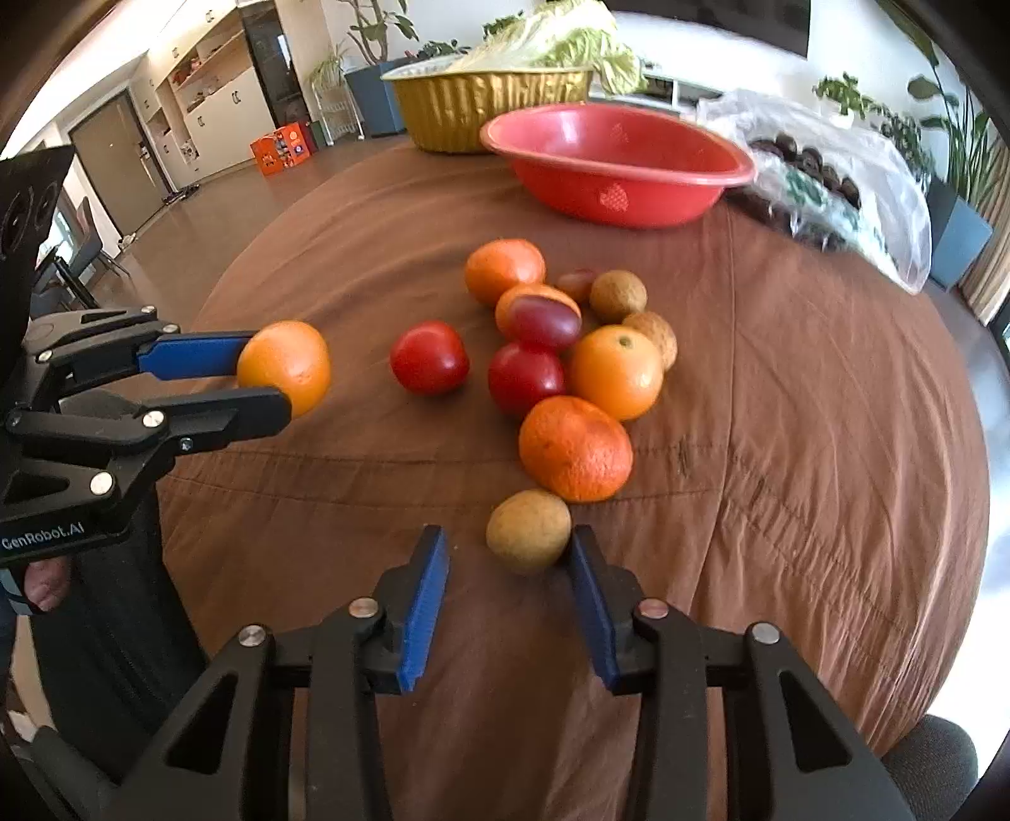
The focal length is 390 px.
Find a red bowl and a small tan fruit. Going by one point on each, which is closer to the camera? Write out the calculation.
Red bowl: at (598, 172), depth ≈ 15.8 cm
Small tan fruit: at (528, 534), depth ≈ 11.2 cm
Comparison: 11.2 < 15.8
Answer: small tan fruit
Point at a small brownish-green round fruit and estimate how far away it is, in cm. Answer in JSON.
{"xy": [647, 323], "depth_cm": 14.6}
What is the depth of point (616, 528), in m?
0.127
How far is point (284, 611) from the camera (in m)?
0.120
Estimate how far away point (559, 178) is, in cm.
18.5
